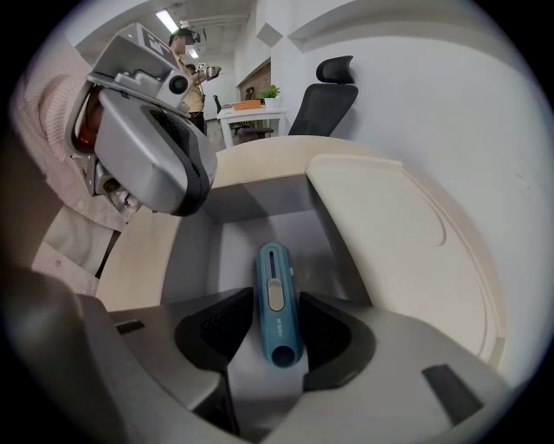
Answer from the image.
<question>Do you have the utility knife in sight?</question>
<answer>yes</answer>
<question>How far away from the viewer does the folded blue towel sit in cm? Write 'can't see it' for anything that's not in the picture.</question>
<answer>can't see it</answer>
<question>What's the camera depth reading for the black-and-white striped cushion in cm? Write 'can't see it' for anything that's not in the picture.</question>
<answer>can't see it</answer>
